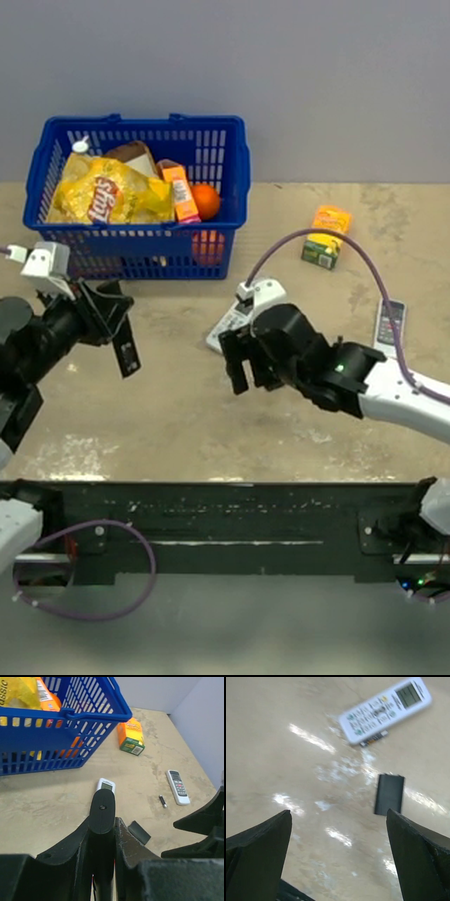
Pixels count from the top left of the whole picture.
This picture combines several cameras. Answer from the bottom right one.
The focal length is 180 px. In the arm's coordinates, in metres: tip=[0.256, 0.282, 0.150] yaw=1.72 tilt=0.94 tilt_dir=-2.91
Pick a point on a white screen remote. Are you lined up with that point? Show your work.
White screen remote: at (385, 709)
Where the gripper would land, going straight down: (349, 808)
Offset right in the image: about 0.053 m
Offset up in the image: about 0.141 m
Image right, in the arm's axes = (cos(yaw), sin(yaw)) = (cos(1.72), sin(1.72)) = (-0.149, 0.989)
Image up, in the arm's axes = (-sin(yaw), cos(yaw)) = (-0.989, -0.149)
Move = offset right * image right + offset up * image up = 0.053 * (-0.149, 0.989) + 0.141 * (-0.989, -0.149) = (-0.147, 0.031) m
New position = tip + move = (0.256, 0.282) + (-0.147, 0.031) = (0.109, 0.313) m
Length of the move = sqrt((-0.147)^2 + 0.031^2) = 0.150 m
Lined up (within 0.02 m)? 0.150 >= 0.02, so no
